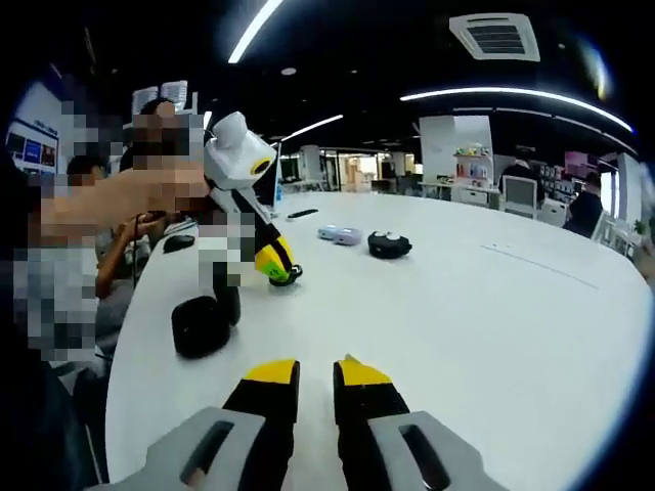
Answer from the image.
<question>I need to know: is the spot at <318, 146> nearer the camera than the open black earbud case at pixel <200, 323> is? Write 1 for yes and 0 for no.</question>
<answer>0</answer>
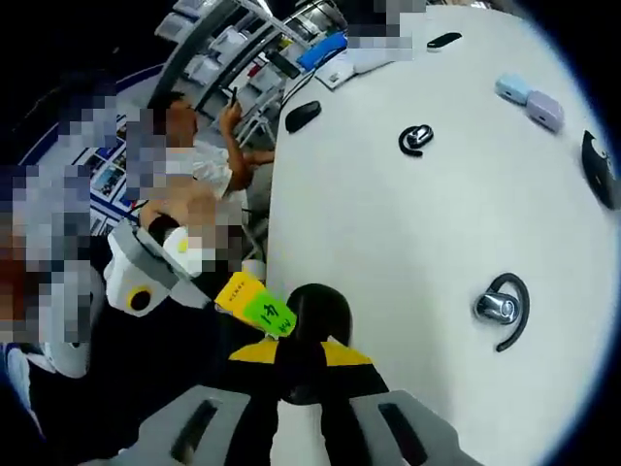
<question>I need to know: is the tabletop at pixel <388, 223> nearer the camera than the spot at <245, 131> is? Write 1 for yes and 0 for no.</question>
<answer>1</answer>
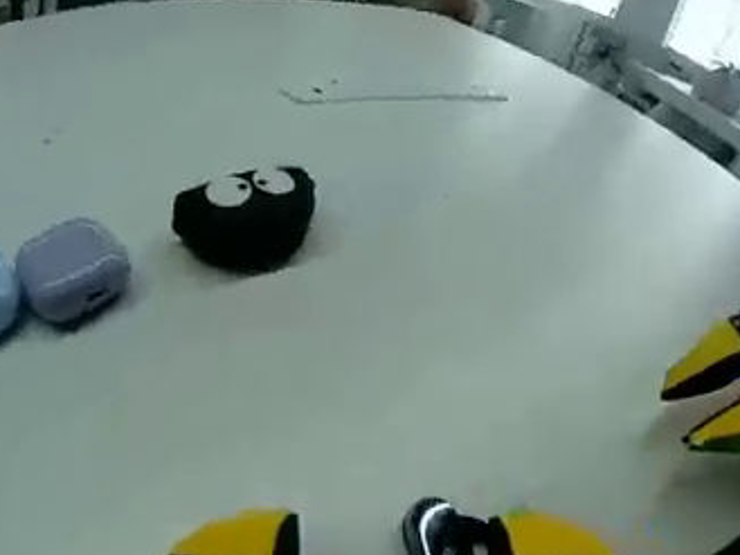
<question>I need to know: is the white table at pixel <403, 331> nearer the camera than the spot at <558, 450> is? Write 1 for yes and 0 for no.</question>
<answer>0</answer>
